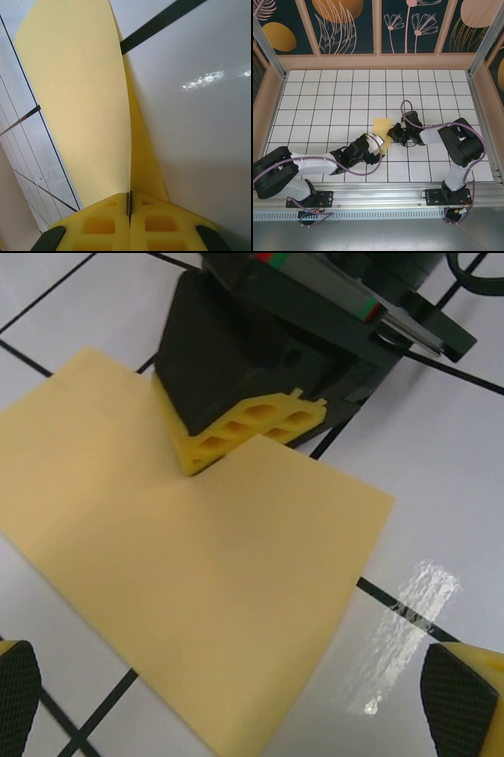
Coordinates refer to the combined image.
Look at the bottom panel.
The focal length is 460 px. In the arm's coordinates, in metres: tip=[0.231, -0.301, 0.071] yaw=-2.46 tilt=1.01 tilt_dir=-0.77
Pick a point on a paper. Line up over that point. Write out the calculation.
Paper: pixel (168, 565)
Going straight down, the gripper lands at: (262, 701)
Error right in the image ~ -0.034 m
Error up in the image ~ 0.049 m
Image right, in the arm's axes = (cos(yaw), sin(yaw)) = (cos(-2.46), sin(-2.46)) = (-0.777, -0.630)
Image up, in the arm's axes = (-sin(yaw), cos(yaw)) = (0.630, -0.777)
Move = error right * image right + error up * image up = -0.034 * (-0.777, -0.630) + 0.049 * (0.630, -0.777) = (0.057, -0.017) m
Goal = tip + move = (0.231, -0.301) + (0.057, -0.017) = (0.288, -0.318) m
Length of the move = sqrt(0.057**2 + (-0.017)**2) = 0.059 m
Lined up before moving (within 0.02 m)? 0.059 >= 0.02, so no
